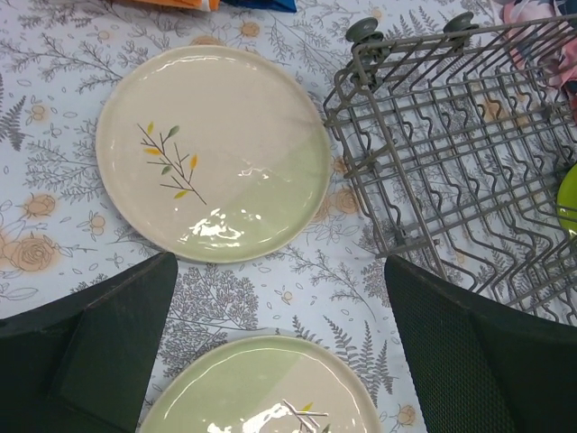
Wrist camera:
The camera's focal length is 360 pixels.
### Which side of the fingers is the green plate located at (568, 191) on, and how far over? I need it in millimeters. Roughly is fine. Leave out the unit. Positive means right.
349

### what is distance of the green plate located at (568, 191) to the camera
I need it in millimeters. Roughly is fine. Leave out the unit.
425

### Looking at the image, is the cream plate located at (213, 152) situated on the gripper's left or right?
left

